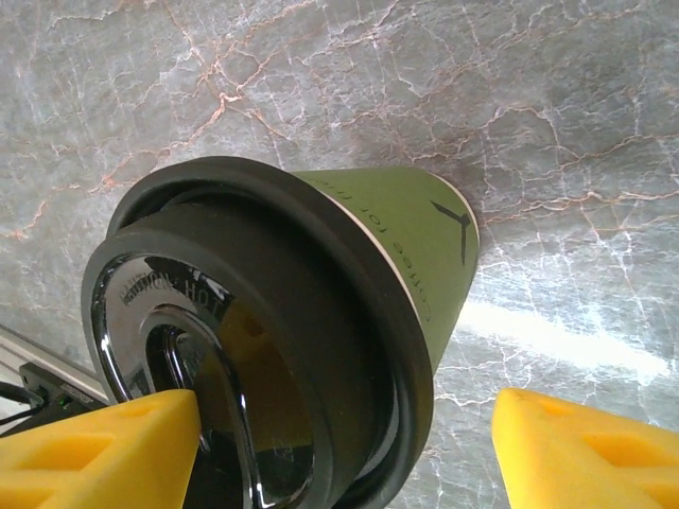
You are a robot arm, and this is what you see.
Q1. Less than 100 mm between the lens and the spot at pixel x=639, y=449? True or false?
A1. True.

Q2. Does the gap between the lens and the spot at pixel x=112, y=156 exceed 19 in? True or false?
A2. False.

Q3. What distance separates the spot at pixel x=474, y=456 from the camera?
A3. 20.4 cm.

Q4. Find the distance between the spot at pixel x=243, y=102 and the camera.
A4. 20.6 cm.

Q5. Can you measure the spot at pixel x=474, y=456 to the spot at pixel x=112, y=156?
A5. 27.8 cm.

